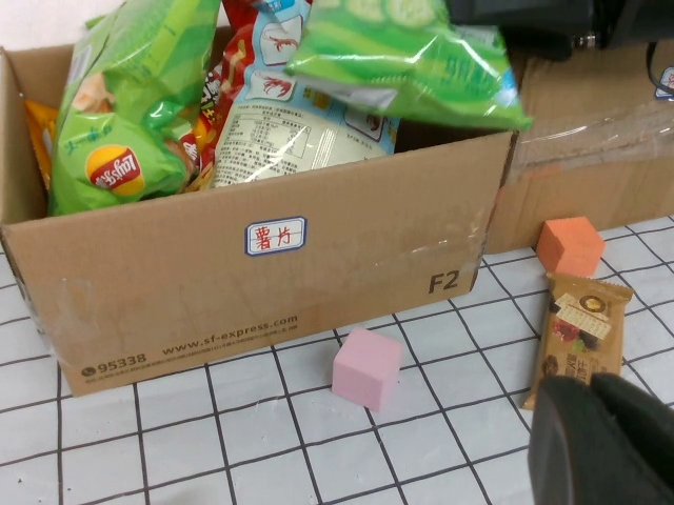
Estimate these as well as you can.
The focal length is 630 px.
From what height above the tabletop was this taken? about 0.364 meters
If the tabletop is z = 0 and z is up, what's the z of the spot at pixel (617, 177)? about 0.064 meters
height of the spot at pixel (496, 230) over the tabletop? about 0.032 meters
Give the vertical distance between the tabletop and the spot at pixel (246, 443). about 0.000 meters
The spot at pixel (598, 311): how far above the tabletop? about 0.018 meters
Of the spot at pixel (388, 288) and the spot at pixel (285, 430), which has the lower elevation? the spot at pixel (285, 430)
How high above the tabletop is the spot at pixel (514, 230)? about 0.028 meters
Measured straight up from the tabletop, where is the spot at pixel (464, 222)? about 0.089 meters
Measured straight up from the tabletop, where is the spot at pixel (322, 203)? about 0.132 meters
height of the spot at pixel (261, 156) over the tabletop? about 0.145 meters
